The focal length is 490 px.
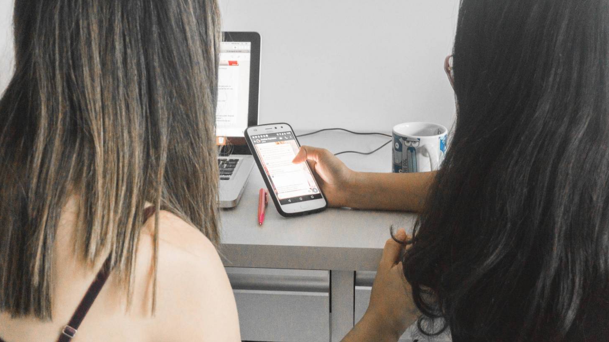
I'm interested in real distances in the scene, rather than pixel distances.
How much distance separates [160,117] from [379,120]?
88 centimetres

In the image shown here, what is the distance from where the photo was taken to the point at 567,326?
1.61 ft

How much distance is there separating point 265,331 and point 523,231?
0.52 meters

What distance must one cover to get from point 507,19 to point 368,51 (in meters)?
0.79

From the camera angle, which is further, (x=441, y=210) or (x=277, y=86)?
(x=277, y=86)

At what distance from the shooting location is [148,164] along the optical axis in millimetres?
501

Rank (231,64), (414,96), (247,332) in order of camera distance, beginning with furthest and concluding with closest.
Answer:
1. (414,96)
2. (231,64)
3. (247,332)

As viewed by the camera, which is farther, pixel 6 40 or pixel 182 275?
pixel 6 40

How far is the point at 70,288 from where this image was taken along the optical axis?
1.47ft

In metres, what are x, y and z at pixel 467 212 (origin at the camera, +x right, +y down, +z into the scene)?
(0.18, 0.05, 0.54)

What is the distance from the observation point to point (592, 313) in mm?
482

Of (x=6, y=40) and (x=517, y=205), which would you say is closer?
(x=517, y=205)

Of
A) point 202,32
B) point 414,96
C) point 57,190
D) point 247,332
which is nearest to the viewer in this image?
point 57,190

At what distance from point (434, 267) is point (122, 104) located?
1.29ft

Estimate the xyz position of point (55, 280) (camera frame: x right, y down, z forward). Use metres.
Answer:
(-0.23, 0.10, 0.45)

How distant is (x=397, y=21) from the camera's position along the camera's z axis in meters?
1.22

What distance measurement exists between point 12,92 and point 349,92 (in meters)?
0.91

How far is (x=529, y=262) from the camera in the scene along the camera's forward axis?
512 millimetres

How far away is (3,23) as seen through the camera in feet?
3.85

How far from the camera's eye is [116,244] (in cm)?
45

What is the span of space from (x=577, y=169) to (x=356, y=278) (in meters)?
0.45

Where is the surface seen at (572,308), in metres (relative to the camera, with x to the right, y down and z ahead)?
(0.27, 0.14, 0.49)

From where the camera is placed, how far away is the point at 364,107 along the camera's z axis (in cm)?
130
